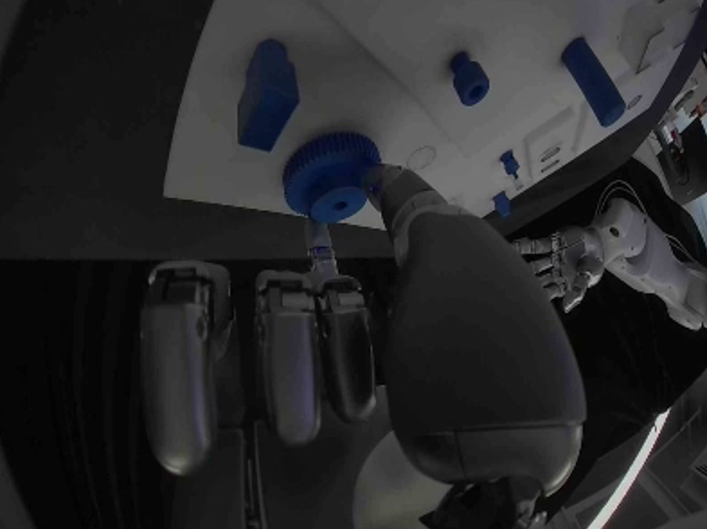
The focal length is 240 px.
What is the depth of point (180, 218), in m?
0.128
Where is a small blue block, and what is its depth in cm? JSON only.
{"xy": [270, 94], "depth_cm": 6.0}
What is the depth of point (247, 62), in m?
0.071
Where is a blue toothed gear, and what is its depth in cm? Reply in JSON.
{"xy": [324, 177], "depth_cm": 12.7}
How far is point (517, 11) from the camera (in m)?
0.066
